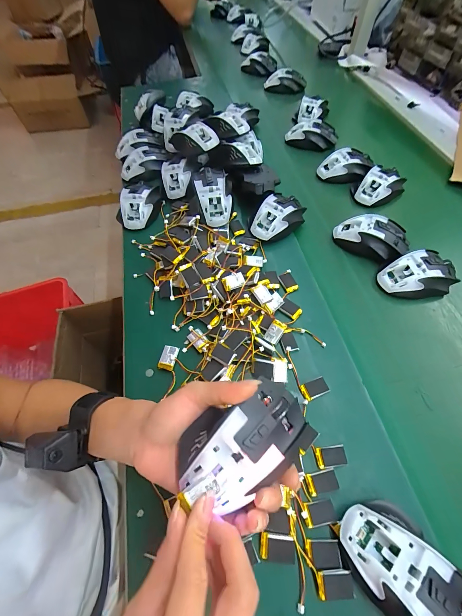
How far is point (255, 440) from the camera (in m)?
0.199
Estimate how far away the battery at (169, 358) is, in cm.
36.3
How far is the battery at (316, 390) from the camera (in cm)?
33.4
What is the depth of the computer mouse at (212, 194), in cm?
47.4
